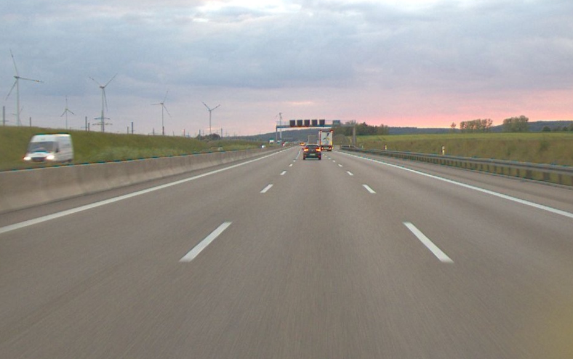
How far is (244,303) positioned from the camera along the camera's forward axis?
379 inches

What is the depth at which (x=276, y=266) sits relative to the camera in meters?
12.5

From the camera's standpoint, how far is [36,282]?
36.0 feet

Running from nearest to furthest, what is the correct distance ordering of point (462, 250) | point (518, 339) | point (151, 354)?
1. point (151, 354)
2. point (518, 339)
3. point (462, 250)

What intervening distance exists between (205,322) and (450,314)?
220 cm

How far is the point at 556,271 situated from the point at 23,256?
6.93 metres

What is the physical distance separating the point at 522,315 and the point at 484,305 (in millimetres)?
620

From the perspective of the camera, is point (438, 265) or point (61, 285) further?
point (438, 265)

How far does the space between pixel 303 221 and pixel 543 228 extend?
15.3 feet

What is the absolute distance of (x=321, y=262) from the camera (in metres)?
12.9

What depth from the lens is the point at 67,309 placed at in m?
9.24

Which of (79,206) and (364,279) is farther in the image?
(79,206)

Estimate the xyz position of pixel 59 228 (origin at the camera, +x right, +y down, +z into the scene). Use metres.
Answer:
(-3.97, 0.81, 17.75)

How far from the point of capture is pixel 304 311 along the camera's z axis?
9.11 metres

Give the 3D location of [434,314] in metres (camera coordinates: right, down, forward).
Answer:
(1.34, 1.17, 8.96)

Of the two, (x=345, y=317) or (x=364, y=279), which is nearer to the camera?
(x=345, y=317)

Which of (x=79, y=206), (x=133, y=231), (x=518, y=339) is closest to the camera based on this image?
(x=518, y=339)

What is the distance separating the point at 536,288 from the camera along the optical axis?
10.7m

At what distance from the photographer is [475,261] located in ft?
42.4

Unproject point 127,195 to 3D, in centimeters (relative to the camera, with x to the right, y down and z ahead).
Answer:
(-448, 42, 2845)

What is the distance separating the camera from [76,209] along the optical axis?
22457 mm

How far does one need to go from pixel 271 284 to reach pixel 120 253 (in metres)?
3.64

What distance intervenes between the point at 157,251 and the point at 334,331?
6.41 metres
